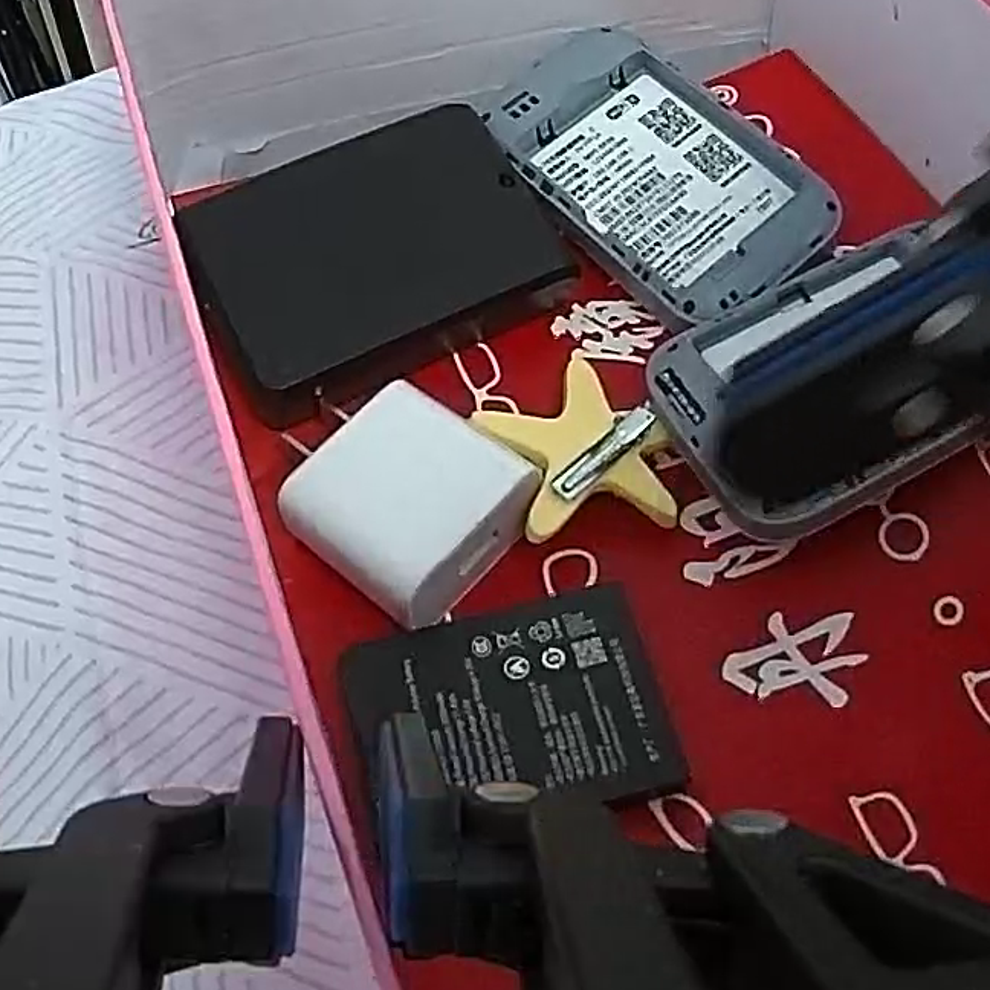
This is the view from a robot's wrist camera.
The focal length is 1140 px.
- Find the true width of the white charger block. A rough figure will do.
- About 44 mm
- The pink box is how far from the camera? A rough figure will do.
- About 278 mm
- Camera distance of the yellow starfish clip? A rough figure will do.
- About 251 mm
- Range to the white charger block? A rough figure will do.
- About 237 mm
